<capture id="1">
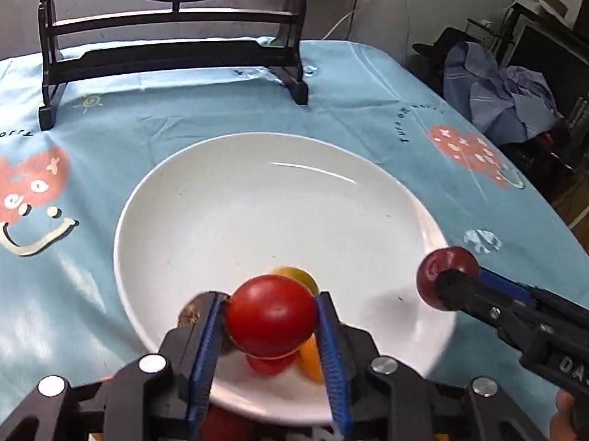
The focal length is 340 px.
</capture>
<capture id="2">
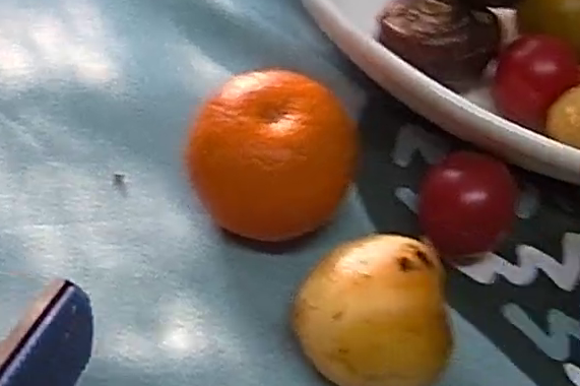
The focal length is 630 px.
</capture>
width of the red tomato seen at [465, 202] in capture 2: 2.9 centimeters.
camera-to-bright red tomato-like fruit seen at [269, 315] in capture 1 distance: 10.6 centimeters.
